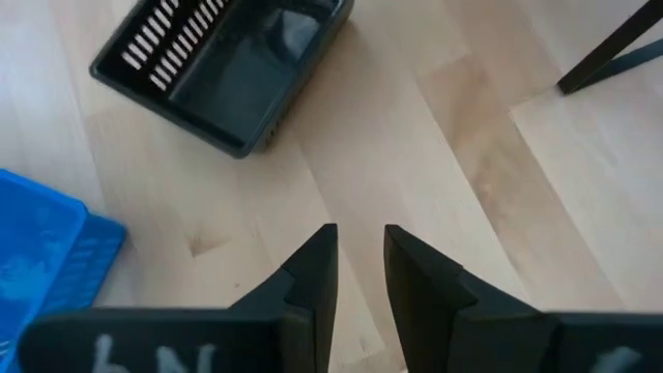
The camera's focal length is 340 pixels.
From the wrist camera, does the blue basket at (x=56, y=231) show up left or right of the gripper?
left
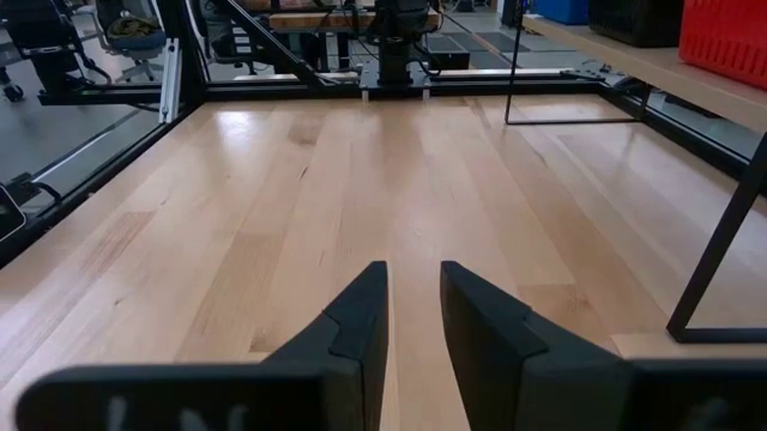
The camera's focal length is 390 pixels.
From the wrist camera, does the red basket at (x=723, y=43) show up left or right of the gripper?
right
